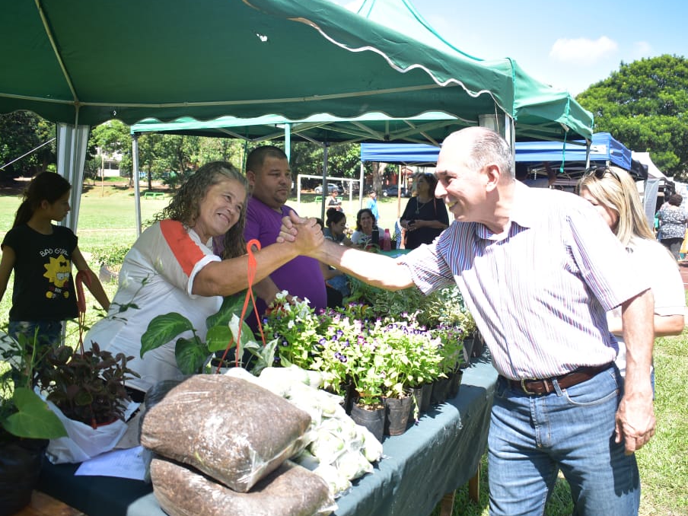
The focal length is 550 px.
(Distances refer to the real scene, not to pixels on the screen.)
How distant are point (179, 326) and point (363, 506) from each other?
817mm

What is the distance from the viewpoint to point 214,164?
2.23 m

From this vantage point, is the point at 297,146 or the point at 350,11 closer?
the point at 350,11

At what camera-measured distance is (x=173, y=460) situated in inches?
57.5

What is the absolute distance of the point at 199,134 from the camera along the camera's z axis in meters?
7.56

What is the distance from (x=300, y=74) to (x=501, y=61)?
1.18 meters

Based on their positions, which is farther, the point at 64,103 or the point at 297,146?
the point at 297,146

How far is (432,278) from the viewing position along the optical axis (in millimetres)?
2210

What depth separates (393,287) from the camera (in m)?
2.23

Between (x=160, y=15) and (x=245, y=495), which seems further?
(x=160, y=15)

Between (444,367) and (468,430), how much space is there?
527 millimetres

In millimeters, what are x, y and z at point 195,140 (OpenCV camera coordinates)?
(-12786, -10168, 48236)

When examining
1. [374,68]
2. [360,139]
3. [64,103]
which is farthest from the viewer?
[360,139]

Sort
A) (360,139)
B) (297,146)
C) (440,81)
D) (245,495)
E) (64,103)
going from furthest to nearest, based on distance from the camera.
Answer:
(297,146) → (360,139) → (64,103) → (440,81) → (245,495)

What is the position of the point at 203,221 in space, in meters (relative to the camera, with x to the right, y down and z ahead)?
(-0.54, -0.14, 2.16)

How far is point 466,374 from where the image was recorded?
10.1 feet

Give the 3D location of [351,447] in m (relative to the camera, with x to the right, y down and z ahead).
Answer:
(0.02, 0.61, 1.77)

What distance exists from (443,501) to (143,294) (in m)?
1.91

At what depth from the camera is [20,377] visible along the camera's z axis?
5.24ft

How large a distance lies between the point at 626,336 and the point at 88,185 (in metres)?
51.0

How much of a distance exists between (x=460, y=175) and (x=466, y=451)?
5.32 feet

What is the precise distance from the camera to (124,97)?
4.12 meters

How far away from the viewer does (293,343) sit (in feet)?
6.91
